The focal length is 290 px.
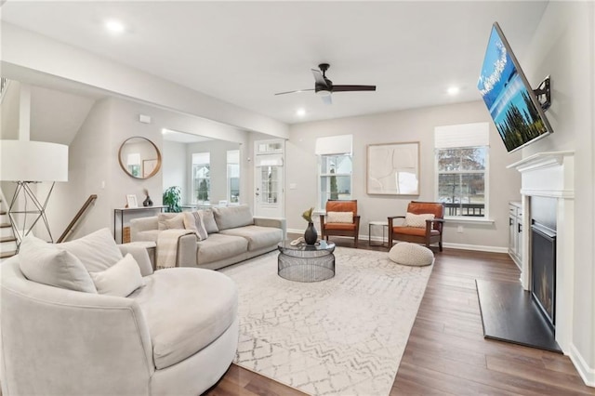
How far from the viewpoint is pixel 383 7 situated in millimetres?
2631

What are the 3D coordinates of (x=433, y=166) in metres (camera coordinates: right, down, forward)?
(2.66, -0.61, 5.71)

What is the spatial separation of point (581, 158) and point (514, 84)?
0.78m

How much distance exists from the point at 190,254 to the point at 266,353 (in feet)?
6.01

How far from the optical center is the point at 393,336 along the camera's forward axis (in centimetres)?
226

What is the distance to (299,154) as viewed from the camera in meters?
7.23

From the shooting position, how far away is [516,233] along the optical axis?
4.36 metres

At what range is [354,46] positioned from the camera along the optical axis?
3.33 meters

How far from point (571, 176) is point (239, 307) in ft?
9.29

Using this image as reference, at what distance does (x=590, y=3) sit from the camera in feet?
5.67

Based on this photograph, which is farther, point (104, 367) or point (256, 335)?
point (256, 335)

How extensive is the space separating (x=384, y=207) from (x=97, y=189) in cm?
534

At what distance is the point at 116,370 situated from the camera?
132cm

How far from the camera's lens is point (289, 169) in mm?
7359

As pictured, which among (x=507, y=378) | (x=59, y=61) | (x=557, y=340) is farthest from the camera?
(x=59, y=61)

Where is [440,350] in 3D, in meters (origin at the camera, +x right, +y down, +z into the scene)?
(1.01, 1.08, 2.06)

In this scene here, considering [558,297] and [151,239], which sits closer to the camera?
[558,297]

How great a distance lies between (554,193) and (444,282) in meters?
1.71

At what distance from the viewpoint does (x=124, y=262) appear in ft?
6.66

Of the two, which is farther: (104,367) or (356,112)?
(356,112)

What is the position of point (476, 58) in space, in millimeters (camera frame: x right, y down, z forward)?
(2219, -1735, 3621)

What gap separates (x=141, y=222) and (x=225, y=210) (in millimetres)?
1358

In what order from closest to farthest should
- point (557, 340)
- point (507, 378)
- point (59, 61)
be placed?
point (507, 378) < point (557, 340) < point (59, 61)
